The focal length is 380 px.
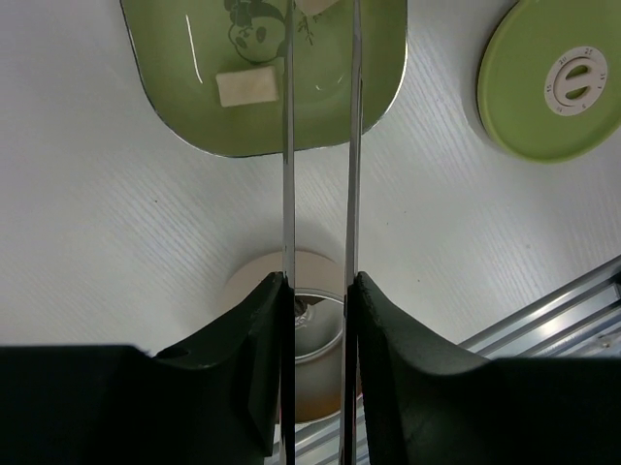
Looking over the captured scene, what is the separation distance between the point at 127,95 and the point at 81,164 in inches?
2.20

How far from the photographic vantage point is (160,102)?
200mm

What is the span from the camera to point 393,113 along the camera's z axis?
25.3 centimetres

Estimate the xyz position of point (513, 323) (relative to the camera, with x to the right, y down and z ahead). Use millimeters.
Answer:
(182, 82, 345)

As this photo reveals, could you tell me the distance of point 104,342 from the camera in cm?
30.3

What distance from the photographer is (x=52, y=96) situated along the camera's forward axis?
22.5 centimetres

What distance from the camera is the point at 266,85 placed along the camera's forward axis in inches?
8.75

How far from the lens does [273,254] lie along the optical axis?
0.924 feet

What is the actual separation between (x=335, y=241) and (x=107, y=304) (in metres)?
0.182

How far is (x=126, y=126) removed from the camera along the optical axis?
237 mm

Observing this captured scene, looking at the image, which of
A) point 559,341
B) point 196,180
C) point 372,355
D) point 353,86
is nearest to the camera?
point 372,355

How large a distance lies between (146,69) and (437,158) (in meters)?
0.193

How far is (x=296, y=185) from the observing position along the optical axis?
267 mm

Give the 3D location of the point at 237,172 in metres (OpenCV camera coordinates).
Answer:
(-0.053, -0.041, 0.258)

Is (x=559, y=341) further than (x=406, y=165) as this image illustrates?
Yes

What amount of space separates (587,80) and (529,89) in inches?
1.59

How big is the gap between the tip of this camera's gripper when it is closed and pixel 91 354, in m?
0.117

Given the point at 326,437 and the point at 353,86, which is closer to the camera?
the point at 353,86

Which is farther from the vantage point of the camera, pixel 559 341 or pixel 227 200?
pixel 559 341

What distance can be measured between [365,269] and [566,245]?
173 millimetres

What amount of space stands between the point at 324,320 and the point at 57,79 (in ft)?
0.803

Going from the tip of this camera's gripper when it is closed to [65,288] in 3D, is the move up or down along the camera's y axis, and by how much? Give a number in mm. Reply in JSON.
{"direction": "down", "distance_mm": 22}

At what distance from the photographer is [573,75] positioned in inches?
9.75

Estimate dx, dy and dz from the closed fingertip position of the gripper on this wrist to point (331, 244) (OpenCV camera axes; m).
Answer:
(0.011, -0.010, 0.140)

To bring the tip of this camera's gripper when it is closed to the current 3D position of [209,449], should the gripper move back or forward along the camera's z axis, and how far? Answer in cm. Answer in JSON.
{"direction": "back", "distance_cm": 10.1}

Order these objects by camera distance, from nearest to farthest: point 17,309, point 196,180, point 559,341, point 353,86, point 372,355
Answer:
point 372,355, point 353,86, point 196,180, point 17,309, point 559,341

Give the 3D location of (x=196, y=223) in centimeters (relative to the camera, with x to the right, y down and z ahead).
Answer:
(-8.5, -0.7, 27.0)
